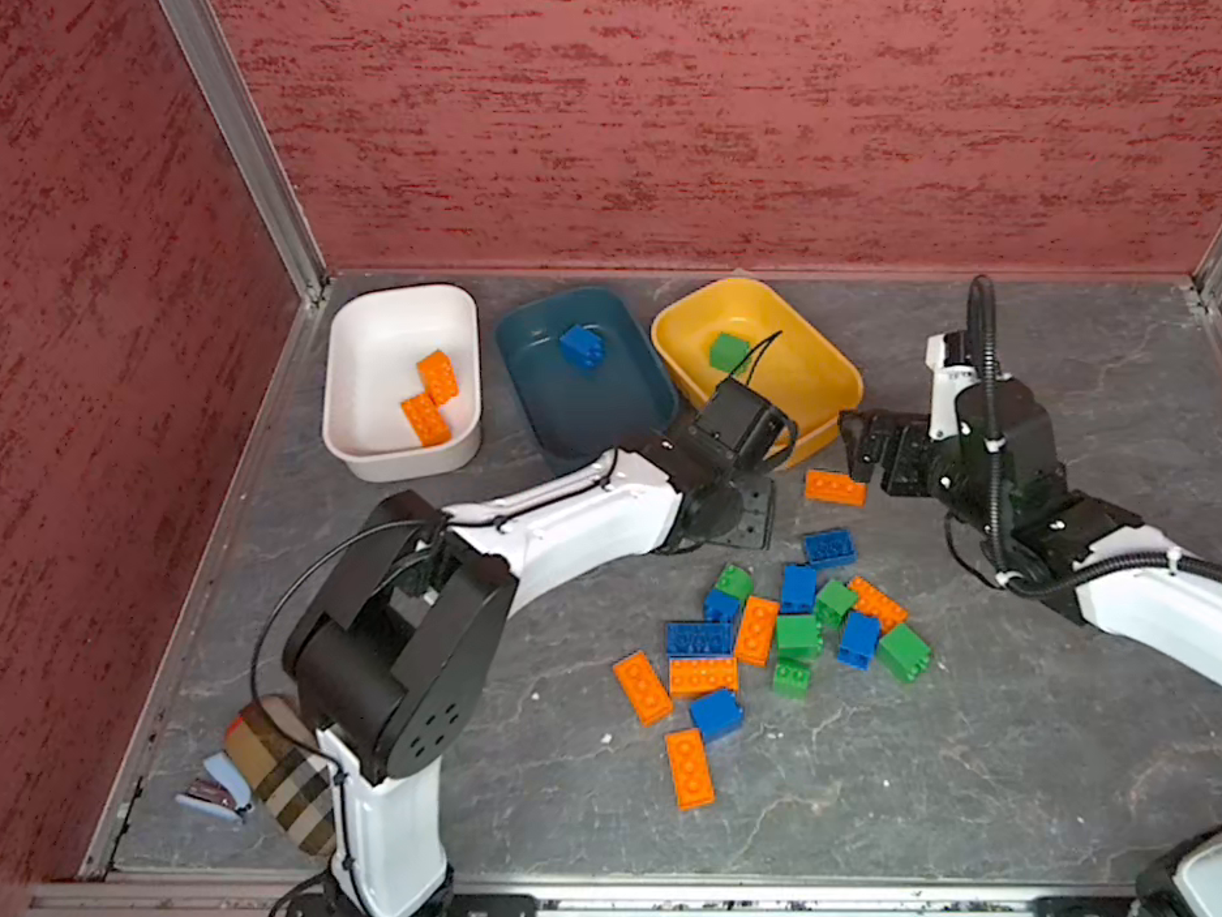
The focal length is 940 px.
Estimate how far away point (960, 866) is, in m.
0.804
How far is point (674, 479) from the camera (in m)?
0.666
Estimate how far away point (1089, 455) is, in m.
1.067
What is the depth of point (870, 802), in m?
0.835
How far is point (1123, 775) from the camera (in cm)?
85.2
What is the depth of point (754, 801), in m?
0.835
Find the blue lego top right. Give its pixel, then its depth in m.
(823, 548), 0.975 m
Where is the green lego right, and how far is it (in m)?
(903, 647), 0.899 m
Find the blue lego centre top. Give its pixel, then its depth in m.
(797, 586), 0.948 m
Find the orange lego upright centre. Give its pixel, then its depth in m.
(759, 612), 0.942 m
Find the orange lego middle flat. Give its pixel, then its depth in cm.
(689, 676), 88.7 cm
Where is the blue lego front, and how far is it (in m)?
(720, 714), 0.878 m
